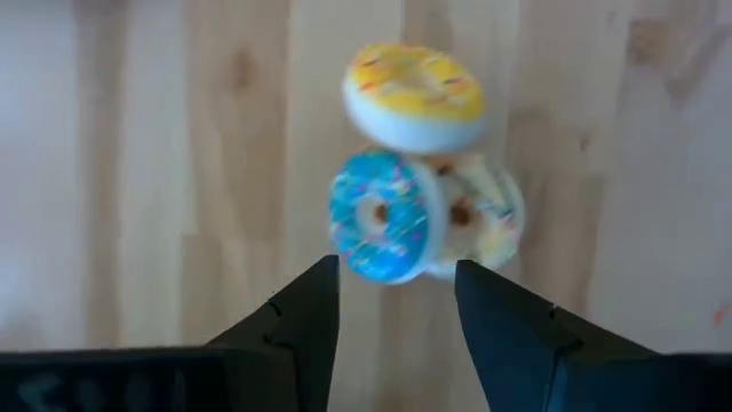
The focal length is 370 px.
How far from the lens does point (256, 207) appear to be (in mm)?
165

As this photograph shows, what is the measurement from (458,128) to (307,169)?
0.223 ft

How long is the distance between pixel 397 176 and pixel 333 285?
0.179 feet

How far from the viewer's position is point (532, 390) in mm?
69

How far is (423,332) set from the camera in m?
0.174

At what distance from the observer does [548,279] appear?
0.173 metres

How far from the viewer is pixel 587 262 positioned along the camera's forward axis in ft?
0.565

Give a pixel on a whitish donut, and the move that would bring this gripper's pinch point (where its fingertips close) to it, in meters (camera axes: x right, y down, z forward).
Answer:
(485, 214), offset (0.035, -0.017, 0.033)

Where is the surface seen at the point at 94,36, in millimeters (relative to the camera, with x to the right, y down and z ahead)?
(-116, -74, 155)

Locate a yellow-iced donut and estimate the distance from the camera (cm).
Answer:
(414, 96), 12.8 cm

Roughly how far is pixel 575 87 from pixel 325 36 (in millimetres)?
112

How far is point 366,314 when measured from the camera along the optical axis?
17.3 cm

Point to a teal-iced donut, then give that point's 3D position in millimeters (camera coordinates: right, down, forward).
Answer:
(378, 218), at (3, 3, 134)

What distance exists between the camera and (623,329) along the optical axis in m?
0.177

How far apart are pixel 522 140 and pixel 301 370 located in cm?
14.2

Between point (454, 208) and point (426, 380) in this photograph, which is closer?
point (454, 208)

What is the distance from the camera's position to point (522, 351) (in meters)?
0.072

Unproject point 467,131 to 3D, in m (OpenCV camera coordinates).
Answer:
(0.036, -0.029, 0.136)
